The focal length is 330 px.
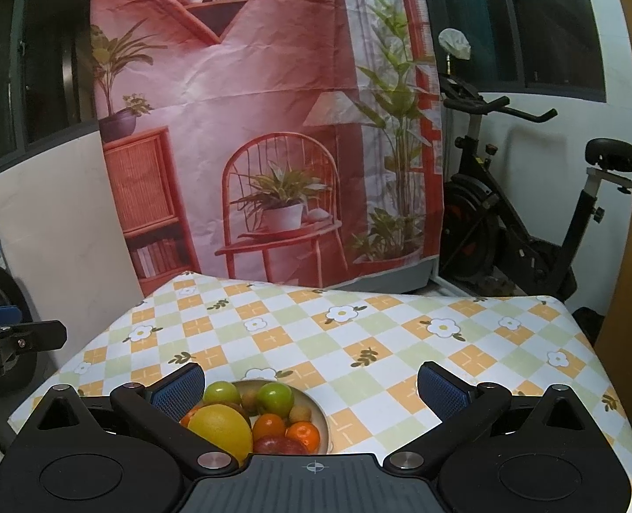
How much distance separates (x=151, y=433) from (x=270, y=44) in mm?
1113

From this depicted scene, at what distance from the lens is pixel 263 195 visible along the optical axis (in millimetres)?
1059

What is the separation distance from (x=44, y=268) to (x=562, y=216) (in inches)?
87.81

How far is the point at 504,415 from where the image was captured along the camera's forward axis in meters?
0.07

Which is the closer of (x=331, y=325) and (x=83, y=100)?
(x=331, y=325)

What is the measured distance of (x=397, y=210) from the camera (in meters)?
1.29

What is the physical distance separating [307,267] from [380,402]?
2.789 ft

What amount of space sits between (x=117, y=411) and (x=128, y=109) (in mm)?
1002

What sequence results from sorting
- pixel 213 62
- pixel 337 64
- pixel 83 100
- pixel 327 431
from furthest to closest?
pixel 83 100 > pixel 337 64 > pixel 213 62 > pixel 327 431

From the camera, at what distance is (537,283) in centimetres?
106.1

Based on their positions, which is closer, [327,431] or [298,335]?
[327,431]

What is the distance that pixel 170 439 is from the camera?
5.8 cm

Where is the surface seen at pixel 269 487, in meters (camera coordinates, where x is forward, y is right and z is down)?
(0.047, -0.008, 0.040)

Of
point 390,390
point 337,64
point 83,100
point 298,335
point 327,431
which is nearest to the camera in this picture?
point 327,431

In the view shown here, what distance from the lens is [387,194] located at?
1.25 metres

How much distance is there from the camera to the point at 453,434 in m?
0.06

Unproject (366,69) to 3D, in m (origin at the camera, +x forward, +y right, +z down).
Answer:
(1.047, 0.185, -0.689)

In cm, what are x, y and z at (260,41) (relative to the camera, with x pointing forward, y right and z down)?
(87.9, -17.3, -69.8)

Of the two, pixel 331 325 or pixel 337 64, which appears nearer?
pixel 331 325

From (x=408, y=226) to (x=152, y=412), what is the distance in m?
1.35

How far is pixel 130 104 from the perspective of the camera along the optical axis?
785 millimetres

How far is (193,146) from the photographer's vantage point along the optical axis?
35.88 inches

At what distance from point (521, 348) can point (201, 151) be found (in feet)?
3.14
